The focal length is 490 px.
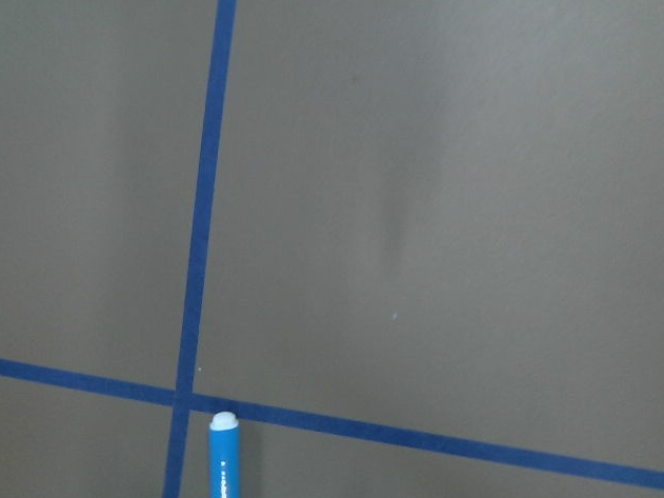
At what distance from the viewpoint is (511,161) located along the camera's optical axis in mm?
263

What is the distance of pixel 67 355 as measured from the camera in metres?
0.290

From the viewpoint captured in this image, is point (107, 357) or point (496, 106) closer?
point (496, 106)

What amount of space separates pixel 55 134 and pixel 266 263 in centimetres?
14.6

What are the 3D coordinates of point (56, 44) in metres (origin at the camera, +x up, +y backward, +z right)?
(0.118, -0.279, -0.160)

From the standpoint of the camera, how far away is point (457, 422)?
0.899 ft

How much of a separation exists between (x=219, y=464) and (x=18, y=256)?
0.171 m

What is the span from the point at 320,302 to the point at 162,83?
0.505 feet

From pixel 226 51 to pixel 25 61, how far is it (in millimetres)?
120

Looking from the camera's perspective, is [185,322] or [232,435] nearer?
[232,435]

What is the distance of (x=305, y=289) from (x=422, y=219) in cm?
7.6

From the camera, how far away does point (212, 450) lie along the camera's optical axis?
0.852 feet

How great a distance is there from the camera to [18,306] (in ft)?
0.954

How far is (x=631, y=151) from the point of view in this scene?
258 mm

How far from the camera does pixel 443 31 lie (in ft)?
0.858

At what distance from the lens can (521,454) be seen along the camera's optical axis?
27.2cm

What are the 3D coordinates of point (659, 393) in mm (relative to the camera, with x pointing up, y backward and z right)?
(-79, -264, 178)

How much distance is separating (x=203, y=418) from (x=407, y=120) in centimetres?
20.7

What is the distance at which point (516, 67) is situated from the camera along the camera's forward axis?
26.0 centimetres

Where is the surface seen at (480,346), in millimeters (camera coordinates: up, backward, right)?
(-54, -270, 83)
